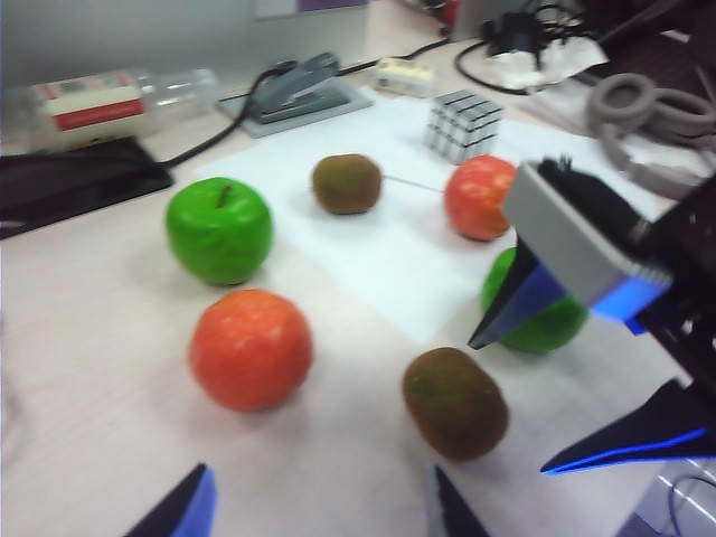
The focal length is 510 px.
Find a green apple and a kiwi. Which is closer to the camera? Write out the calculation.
Green apple: pixel (219, 228), depth ≈ 36.3 cm
Kiwi: pixel (453, 399), depth ≈ 30.3 cm
Compare the depths: 30.3 < 36.3
Closer: kiwi
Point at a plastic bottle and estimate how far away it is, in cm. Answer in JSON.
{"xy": [95, 109], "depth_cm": 48.4}
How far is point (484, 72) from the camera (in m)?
0.801
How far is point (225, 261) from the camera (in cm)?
37.5
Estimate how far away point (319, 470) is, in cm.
31.2
